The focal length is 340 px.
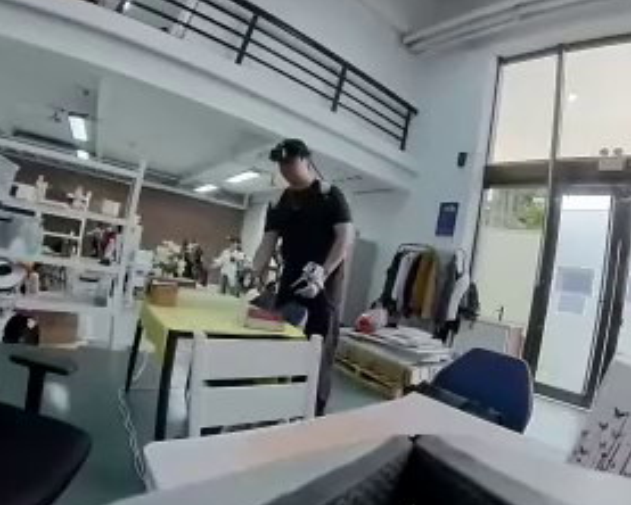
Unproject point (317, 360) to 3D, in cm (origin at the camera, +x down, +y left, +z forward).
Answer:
(32.3, 0.1, 101.6)

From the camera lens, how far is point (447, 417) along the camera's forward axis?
2.491 feet

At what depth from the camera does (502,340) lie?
310.4 cm

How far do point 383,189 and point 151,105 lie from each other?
3.417 m

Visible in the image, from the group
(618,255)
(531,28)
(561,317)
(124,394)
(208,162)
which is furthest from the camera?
(208,162)

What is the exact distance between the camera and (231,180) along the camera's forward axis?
20.325ft

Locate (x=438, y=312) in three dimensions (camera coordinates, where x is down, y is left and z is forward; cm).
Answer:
(67.8, -134.9, 361.9)

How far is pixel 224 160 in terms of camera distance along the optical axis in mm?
5608

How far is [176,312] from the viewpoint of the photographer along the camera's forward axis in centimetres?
167.1

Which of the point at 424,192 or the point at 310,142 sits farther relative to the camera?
the point at 424,192

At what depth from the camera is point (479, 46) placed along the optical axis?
432.5cm

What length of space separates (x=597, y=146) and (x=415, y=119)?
2.808 m

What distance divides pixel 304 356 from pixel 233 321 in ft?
2.554

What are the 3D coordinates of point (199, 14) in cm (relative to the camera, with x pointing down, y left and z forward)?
(-244.5, 132.0, 330.5)

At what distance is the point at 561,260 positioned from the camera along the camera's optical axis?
3149 mm

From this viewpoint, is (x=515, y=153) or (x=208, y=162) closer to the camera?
(x=515, y=153)

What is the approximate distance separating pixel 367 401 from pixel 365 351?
1.948 ft

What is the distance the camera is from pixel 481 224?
408.2cm

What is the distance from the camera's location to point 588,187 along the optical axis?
2.974m

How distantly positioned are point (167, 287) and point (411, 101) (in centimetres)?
481.1

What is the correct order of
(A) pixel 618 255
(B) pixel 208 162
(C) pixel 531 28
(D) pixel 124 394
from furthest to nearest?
(B) pixel 208 162 > (C) pixel 531 28 > (A) pixel 618 255 > (D) pixel 124 394

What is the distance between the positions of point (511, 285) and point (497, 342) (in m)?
0.840

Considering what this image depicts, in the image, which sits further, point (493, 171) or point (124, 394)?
point (493, 171)
